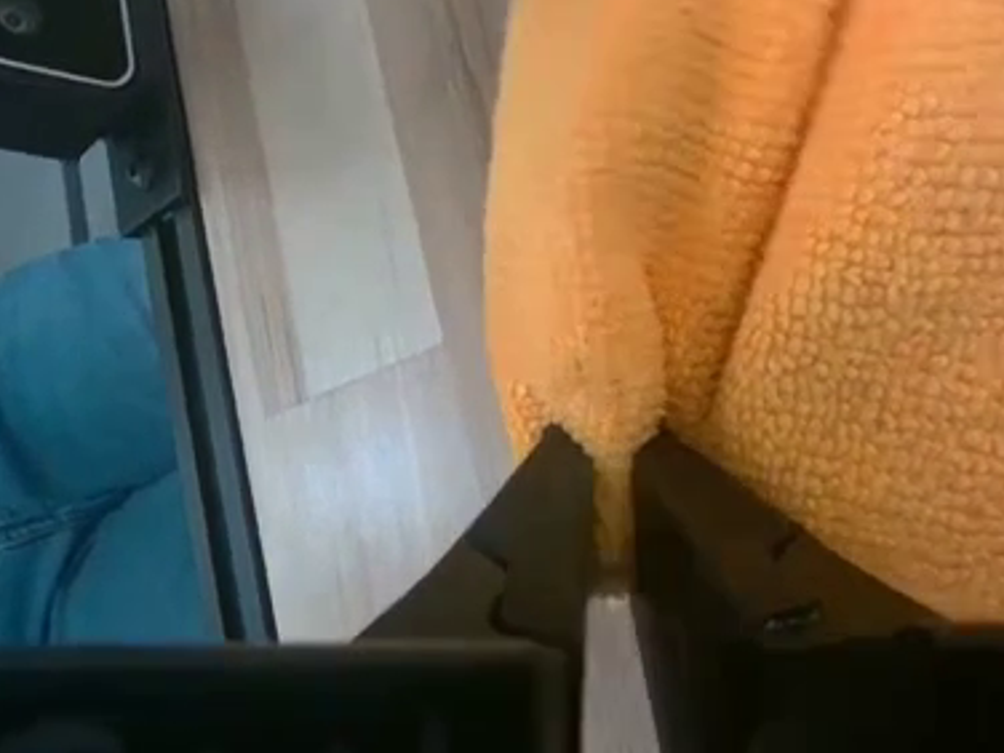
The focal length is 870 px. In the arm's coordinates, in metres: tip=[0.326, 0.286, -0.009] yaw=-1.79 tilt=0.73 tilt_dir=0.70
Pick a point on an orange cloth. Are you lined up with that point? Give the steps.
Orange cloth: pixel (925, 180)
Going straight down, the gripper lands at: (634, 449)
Offset right in the picture ≈ 0.038 m
Offset up in the picture ≈ 0.031 m
Picture right, in the arm's axes = (cos(yaw), sin(yaw)) = (cos(-1.79), sin(-1.79)) = (-0.217, -0.976)
Picture up, in the arm's axes = (-sin(yaw), cos(yaw)) = (0.976, -0.217)
Move = offset right × picture right + offset up × picture up = 0.038 × (-0.217, -0.976) + 0.031 × (0.976, -0.217) = (0.022, -0.044) m
Target = tip + move = (0.326, 0.286) + (0.022, -0.044) = (0.348, 0.242) m
Distance to move = √(0.022² + (-0.044)²) = 0.049 m
Lined up (within 0.02 m)? 0.049 ≥ 0.02, so no
